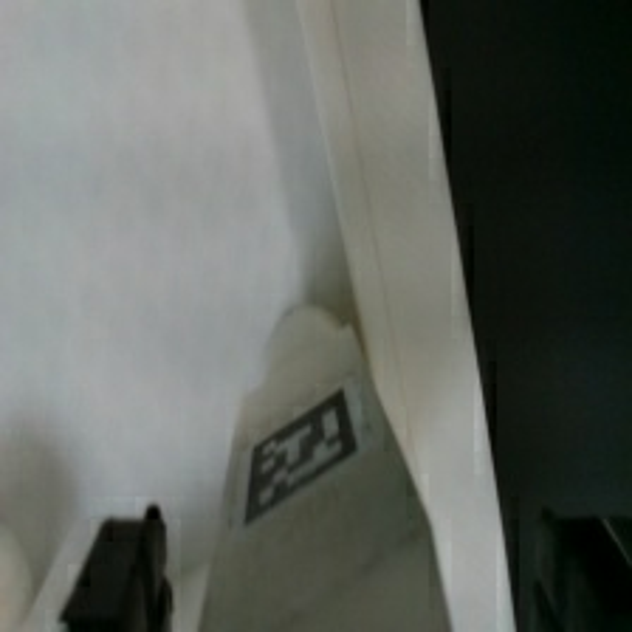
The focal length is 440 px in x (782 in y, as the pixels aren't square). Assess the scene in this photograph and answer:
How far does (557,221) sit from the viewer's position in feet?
0.481

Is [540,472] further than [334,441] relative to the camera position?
Yes

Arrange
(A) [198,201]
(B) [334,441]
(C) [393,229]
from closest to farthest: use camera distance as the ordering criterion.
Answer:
(B) [334,441], (C) [393,229], (A) [198,201]

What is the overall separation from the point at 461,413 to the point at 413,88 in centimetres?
5.1

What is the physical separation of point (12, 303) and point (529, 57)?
167mm

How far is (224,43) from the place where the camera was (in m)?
0.134

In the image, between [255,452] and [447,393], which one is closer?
[255,452]

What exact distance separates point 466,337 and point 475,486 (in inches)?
0.97

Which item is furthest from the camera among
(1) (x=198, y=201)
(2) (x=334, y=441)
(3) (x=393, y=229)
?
(1) (x=198, y=201)

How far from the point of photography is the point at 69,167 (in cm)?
13.6

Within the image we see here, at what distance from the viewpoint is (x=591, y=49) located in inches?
5.57

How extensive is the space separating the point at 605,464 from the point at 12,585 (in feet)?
0.663

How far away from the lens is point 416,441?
124 millimetres

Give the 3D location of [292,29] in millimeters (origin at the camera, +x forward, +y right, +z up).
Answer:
(135, -9, 48)

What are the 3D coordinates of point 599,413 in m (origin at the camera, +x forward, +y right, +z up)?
(0.155, 0.097, -0.020)

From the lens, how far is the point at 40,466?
14.6 centimetres

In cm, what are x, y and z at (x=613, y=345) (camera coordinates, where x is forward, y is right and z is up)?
(15.3, 10.0, -0.7)

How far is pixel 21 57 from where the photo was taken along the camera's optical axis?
0.432 feet

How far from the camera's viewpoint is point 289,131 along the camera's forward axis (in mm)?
138

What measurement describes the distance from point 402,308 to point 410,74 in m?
0.034

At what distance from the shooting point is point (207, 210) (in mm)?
140

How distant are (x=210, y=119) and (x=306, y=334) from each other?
0.155 ft

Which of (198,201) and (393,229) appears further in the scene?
(198,201)
